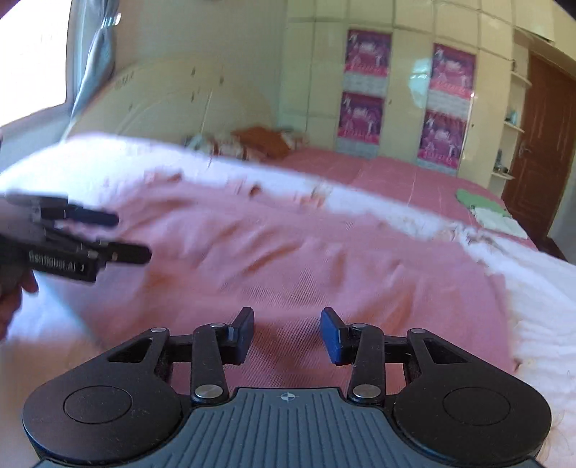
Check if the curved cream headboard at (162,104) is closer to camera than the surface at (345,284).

No

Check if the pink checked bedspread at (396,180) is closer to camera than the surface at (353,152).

Yes

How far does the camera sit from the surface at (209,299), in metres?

Approximately 0.173 metres

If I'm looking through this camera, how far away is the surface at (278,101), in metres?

Approximately 2.275 metres

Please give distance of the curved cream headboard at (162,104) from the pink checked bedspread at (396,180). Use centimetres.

Approximately 130.3 centimetres

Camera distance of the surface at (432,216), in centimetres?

Approximately 35.0 centimetres

